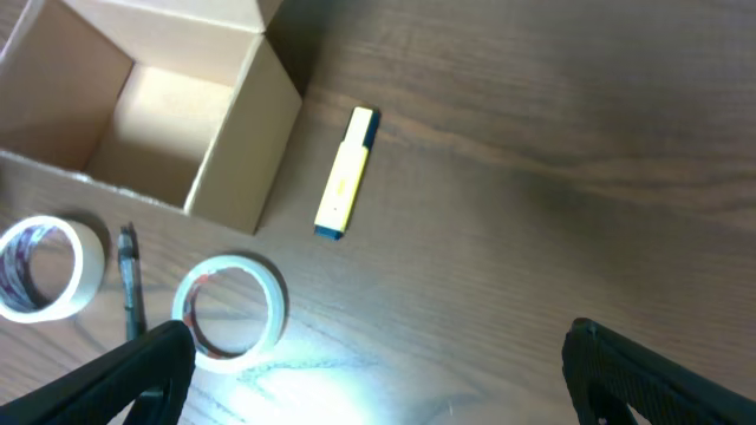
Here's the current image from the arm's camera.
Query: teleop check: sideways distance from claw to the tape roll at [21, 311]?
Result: left 0.314 meters
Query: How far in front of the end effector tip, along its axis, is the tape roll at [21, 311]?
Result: 0.195 meters
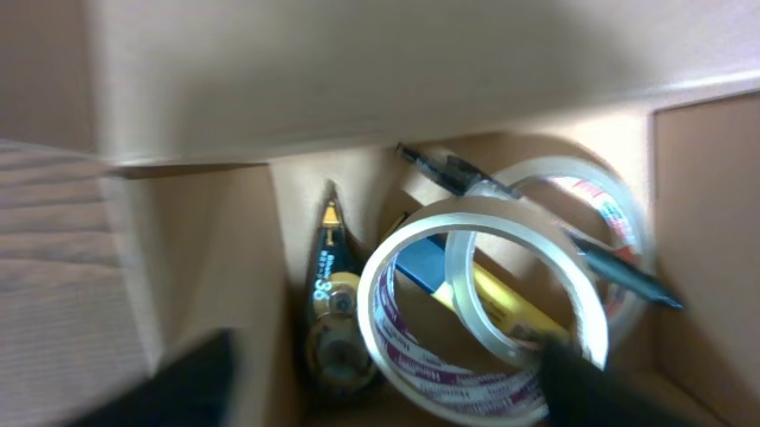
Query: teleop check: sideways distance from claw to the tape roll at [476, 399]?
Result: right 0.040 meters
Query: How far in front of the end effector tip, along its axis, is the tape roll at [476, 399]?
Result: 0.041 meters
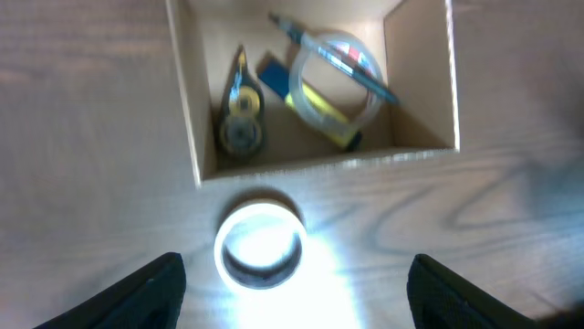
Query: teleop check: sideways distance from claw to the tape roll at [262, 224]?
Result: left 0.033 meters
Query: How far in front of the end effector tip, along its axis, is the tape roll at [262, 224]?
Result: 0.176 meters
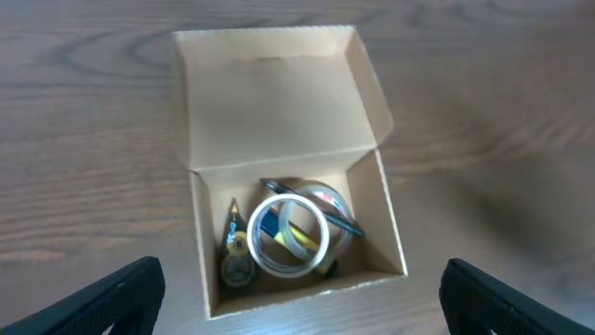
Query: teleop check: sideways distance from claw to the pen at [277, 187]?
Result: left 0.026 meters
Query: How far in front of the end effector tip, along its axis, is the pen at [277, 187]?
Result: 0.240 meters
